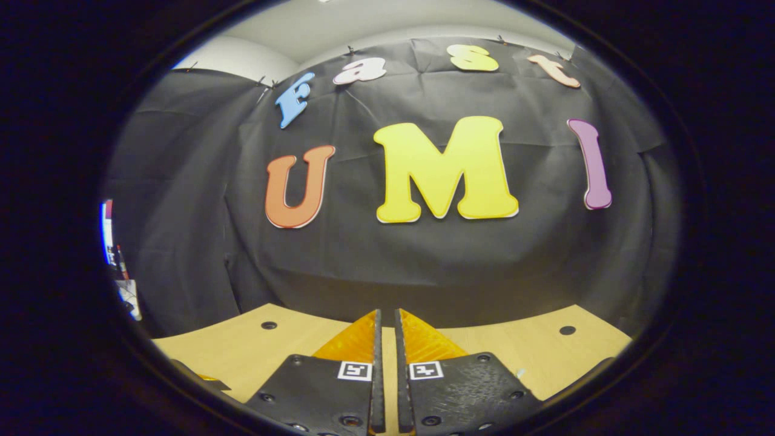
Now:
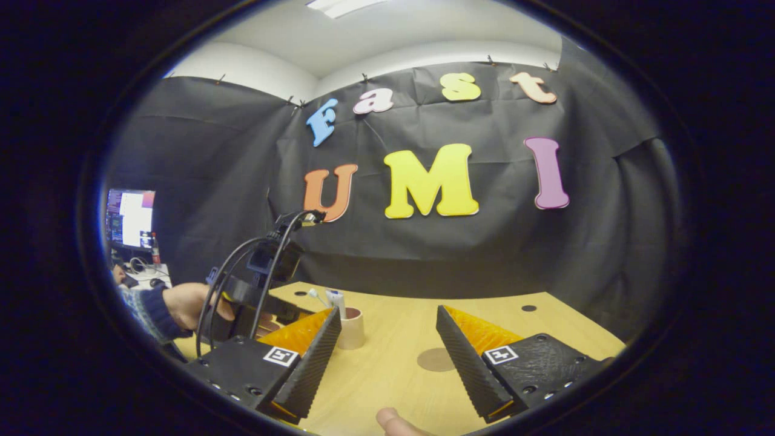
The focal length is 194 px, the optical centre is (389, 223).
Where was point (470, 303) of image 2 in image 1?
[501, 335]
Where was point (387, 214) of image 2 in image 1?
[380, 217]
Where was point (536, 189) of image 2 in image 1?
[585, 183]
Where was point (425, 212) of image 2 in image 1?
[439, 213]
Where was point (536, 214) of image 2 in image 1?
[584, 216]
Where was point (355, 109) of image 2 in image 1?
[335, 80]
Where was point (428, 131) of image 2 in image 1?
[436, 101]
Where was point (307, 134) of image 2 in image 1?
[274, 114]
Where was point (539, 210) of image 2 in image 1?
[587, 211]
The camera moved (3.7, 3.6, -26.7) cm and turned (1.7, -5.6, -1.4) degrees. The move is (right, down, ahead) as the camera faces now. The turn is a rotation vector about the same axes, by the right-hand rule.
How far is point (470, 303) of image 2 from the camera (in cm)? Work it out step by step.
Same point in image 1: (501, 335)
Lens distortion: too large to triangulate
Estimated depth ≈ 60.4 cm
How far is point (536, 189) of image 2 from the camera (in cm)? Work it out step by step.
Same point in image 1: (585, 183)
Lens distortion: too large to triangulate
Estimated depth ≈ 52.4 cm
